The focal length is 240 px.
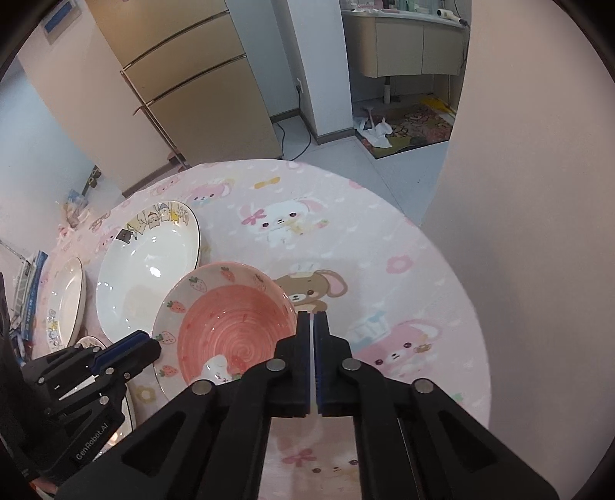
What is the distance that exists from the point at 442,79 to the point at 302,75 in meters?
1.295

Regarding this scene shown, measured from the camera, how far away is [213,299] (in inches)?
7.16

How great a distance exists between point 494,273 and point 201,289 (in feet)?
1.275

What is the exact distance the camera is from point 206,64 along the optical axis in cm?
71.1

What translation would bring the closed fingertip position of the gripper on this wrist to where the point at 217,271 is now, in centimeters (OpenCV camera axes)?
(-7.0, -2.5, 4.4)

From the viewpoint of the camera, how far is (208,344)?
175mm

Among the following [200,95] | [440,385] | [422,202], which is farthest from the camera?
[422,202]

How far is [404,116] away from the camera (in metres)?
1.430

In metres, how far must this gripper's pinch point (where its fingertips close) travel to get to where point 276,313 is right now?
0.041

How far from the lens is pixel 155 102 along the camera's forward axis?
766 millimetres

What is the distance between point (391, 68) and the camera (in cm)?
98.2

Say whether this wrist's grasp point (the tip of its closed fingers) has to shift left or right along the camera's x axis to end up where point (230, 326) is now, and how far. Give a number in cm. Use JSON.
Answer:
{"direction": "left", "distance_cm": 6.5}

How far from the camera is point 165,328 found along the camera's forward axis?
159 millimetres

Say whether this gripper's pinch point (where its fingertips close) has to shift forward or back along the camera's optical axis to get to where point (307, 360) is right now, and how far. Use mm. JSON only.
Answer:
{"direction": "back", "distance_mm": 48}

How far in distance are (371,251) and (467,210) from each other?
0.721ft

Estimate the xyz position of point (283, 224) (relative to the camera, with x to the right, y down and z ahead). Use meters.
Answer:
(-0.026, -0.037, 0.267)

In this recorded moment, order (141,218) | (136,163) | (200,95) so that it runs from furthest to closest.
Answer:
1. (136,163)
2. (200,95)
3. (141,218)

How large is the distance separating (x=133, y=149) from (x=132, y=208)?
4.884 feet

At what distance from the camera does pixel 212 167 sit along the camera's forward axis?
34.4cm

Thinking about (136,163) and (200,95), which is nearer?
(200,95)

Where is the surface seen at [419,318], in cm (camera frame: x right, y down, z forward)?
(10.4, 5.7, 19.5)

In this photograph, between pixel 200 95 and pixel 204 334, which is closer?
pixel 204 334

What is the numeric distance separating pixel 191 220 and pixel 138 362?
7.27 inches

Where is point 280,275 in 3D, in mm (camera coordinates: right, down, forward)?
(-27, 19, 240)

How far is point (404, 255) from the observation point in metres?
0.225

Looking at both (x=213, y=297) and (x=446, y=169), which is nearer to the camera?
(x=213, y=297)

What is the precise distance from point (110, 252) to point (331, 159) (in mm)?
1284
